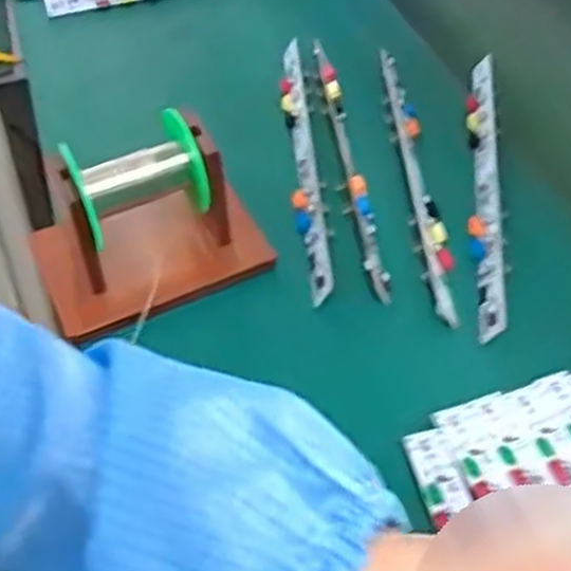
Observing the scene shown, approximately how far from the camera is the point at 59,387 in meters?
0.327

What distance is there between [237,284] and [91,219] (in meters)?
0.104

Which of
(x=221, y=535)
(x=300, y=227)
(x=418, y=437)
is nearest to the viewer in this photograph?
(x=221, y=535)

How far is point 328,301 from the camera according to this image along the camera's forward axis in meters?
0.531

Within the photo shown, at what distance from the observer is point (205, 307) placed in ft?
1.800

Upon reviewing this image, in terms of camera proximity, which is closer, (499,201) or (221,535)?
(221,535)

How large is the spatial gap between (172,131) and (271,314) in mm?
130

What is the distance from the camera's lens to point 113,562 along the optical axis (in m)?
0.267

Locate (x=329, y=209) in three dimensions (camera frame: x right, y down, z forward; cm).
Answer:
(3.1, -5.3, 58.0)

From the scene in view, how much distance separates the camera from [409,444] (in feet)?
1.506

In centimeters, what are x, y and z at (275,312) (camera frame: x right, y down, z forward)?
(-0.6, 1.6, 53.3)

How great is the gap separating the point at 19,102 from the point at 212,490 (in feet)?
2.471

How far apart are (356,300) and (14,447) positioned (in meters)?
0.259

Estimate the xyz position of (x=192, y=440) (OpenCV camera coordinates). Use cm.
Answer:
(-3.1, 5.1, 28.7)

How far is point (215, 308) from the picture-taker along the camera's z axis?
546 mm

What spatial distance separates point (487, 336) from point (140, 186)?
9.07 inches

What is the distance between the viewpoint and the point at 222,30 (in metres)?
0.759

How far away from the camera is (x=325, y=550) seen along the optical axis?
27.1cm

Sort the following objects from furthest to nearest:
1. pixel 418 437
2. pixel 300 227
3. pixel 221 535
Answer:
pixel 300 227, pixel 418 437, pixel 221 535

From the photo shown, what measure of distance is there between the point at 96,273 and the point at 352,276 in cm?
16.1

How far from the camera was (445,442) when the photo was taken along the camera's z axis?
1.498 ft
